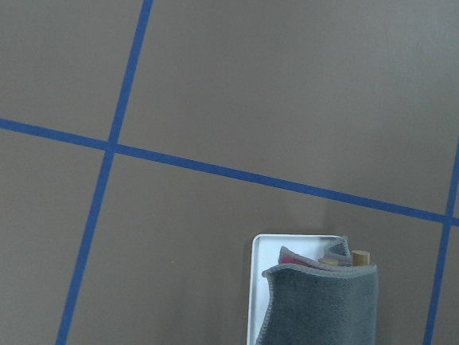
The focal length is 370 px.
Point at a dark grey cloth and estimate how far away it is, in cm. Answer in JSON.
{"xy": [317, 305], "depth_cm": 29.0}
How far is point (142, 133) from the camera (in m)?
0.39
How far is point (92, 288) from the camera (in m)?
0.38
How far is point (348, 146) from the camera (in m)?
0.43
